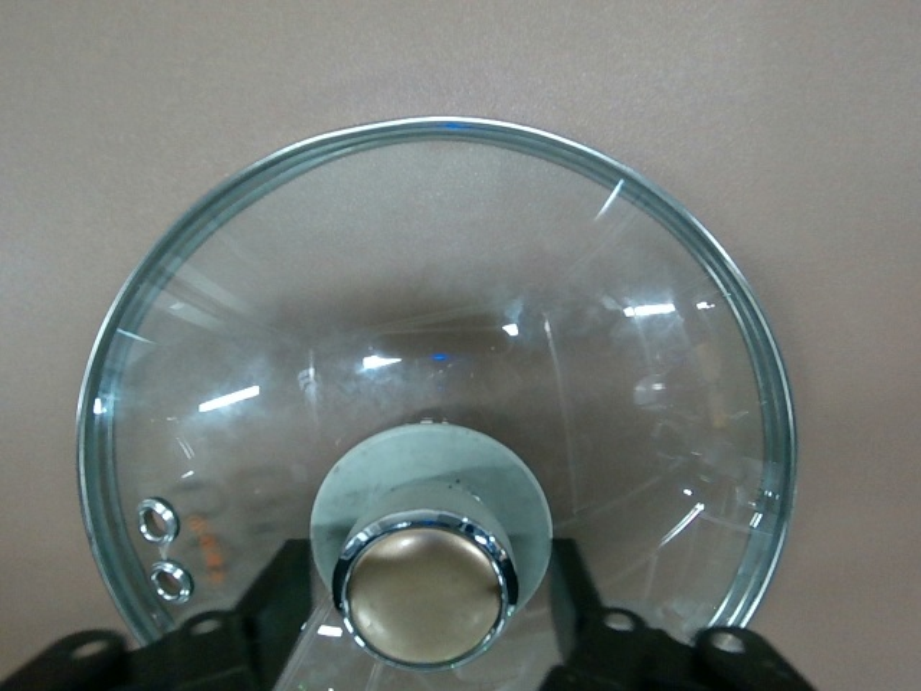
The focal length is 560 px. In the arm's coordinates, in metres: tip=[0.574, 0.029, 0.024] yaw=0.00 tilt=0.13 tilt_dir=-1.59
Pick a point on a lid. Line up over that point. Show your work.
Lid: at (481, 279)
Spot straight below the gripper: (429, 562)
Offset right in the image: about 0.017 m
Offset up in the image: about 0.080 m
Image right, in the arm's axes = (cos(yaw), sin(yaw)) = (cos(0.00), sin(0.00)) = (1.000, 0.000)
Image up, in the arm's axes = (-sin(yaw), cos(yaw)) = (0.000, 1.000)
Move = offset right * image right + offset up * image up = 0.017 * (1.000, 0.000) + 0.080 * (0.000, 1.000) = (0.017, 0.080) m
Goal = tip + move = (0.574, 0.029) + (0.017, 0.080) = (0.591, 0.109) m
Length of the move = sqrt(0.017^2 + 0.080^2) = 0.082 m
Lined up before moving (within 0.02 m)? 0.082 >= 0.02, so no
